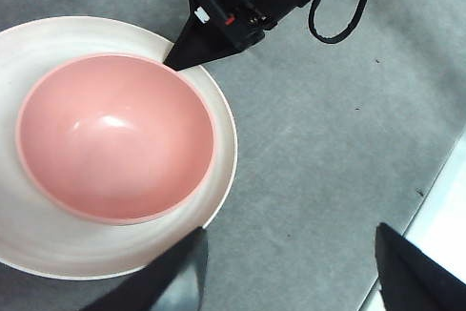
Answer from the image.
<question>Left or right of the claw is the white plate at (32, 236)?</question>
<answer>Left.</answer>
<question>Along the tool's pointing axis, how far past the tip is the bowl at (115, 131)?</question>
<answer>That'd be 21.0 centimetres.</answer>
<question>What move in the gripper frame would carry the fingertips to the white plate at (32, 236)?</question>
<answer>You'd move 15.8 centimetres left, 7.8 centimetres down and 11.9 centimetres forward.</answer>
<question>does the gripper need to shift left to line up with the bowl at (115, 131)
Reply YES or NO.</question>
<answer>YES</answer>
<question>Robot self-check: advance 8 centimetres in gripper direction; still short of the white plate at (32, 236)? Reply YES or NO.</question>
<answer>YES</answer>
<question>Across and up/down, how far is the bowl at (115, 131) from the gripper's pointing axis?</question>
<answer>The in-plane displacement from the gripper axis to the bowl at (115, 131) amounts to 13.8 centimetres left and 4.4 centimetres down.</answer>
